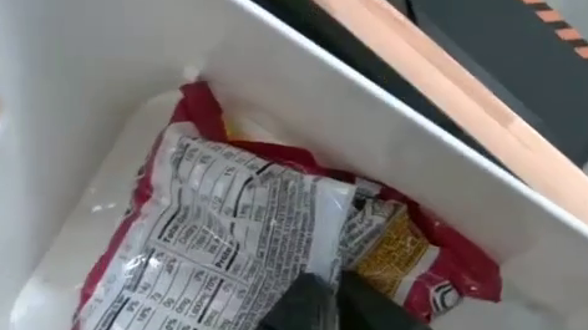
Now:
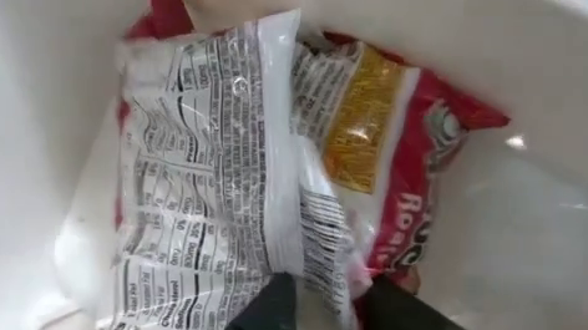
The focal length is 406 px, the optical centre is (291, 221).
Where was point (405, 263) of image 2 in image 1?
out of view
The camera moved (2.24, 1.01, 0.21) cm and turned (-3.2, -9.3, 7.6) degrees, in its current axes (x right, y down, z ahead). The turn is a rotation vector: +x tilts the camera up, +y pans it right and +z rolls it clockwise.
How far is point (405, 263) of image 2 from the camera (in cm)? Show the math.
In image 1: out of view, so can't triangulate
Estimated depth ≈ 11.2 cm
